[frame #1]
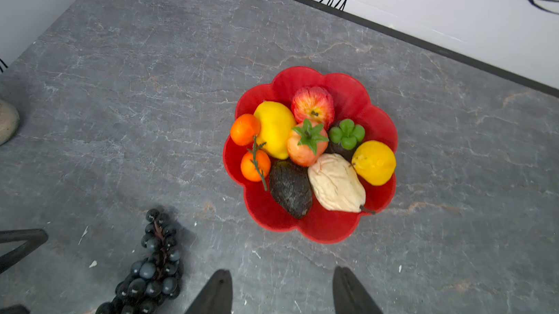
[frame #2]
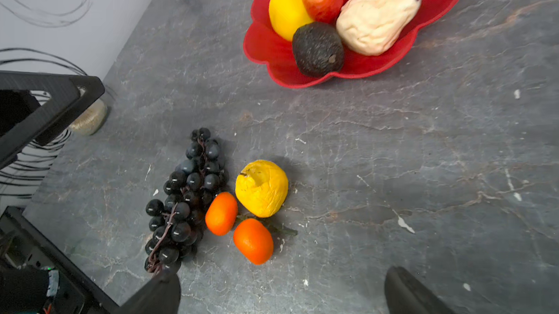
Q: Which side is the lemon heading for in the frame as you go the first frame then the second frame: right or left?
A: left
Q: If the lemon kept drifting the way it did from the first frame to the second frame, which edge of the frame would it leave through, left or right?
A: left
